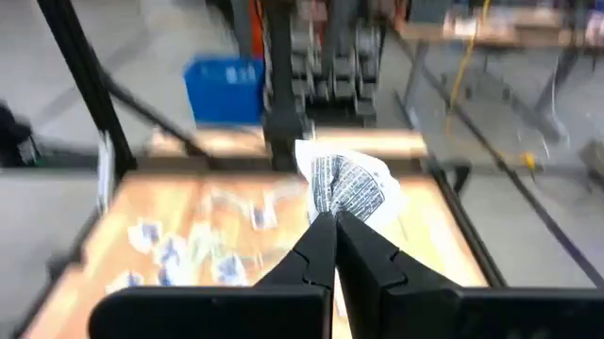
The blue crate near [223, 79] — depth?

About 2.22 m.

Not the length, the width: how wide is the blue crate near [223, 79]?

About 0.56 m.

